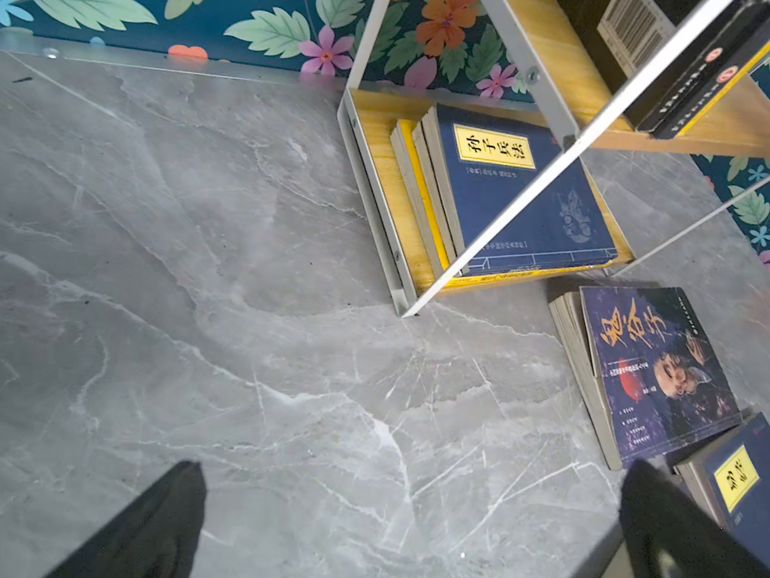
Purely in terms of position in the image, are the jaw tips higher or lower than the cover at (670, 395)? Lower.
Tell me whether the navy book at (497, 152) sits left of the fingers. No.
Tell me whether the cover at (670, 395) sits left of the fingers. No.
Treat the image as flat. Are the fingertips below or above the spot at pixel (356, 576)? Above.
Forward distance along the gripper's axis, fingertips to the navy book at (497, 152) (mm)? 297 millimeters.
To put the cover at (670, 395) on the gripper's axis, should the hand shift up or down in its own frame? Down.
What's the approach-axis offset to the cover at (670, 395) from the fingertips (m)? 0.256 meters.
